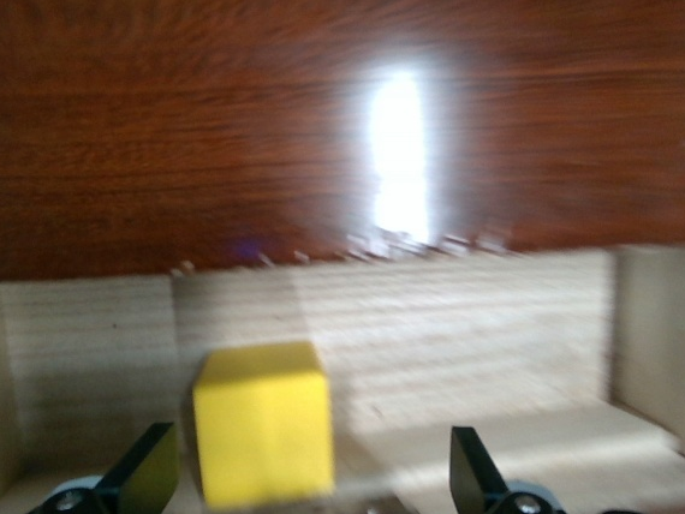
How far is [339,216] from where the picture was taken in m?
0.132

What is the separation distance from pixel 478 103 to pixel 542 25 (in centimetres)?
3.1

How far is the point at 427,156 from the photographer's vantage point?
0.444 ft

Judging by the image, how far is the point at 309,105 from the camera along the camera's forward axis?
12.9cm

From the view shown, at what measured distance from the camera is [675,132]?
148mm

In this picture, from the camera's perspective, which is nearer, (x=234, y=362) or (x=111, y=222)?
(x=111, y=222)

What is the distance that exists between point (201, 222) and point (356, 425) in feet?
0.477

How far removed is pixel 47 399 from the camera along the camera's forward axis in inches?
8.09

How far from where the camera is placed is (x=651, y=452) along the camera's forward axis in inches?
8.38

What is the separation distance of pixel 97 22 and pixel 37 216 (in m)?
0.052

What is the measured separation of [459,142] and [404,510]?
14.6 cm

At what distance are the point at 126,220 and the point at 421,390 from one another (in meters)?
0.165

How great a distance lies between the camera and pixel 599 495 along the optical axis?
0.187 metres

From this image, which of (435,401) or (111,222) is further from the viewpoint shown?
(435,401)

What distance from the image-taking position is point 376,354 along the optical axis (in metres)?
0.227

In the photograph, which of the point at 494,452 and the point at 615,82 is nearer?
the point at 615,82

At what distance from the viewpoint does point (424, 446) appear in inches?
8.60

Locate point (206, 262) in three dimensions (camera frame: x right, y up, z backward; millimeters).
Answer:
(-37, -2, -127)

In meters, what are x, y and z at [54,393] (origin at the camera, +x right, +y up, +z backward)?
(-0.128, -0.061, -0.206)

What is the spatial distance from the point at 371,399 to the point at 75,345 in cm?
13.9

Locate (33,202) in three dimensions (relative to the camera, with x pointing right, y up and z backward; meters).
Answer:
(-0.080, 0.014, -0.120)

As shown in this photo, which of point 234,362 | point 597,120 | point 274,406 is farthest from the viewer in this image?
point 234,362

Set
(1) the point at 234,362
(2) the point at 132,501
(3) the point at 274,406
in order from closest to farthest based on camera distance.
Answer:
(2) the point at 132,501 < (3) the point at 274,406 < (1) the point at 234,362
